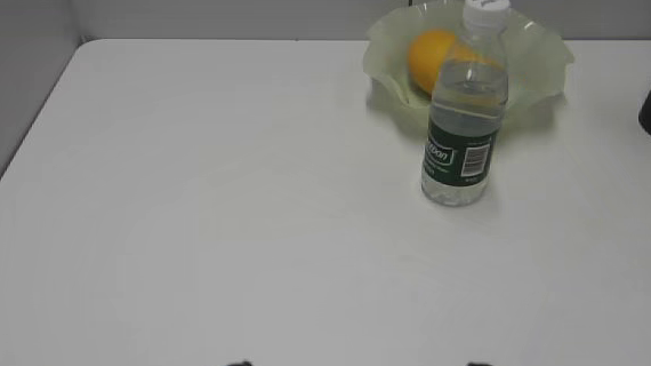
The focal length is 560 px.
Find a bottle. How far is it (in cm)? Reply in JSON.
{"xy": [471, 90], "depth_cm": 42.0}
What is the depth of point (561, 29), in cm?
69.6
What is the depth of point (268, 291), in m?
0.43
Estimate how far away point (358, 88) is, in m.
0.62
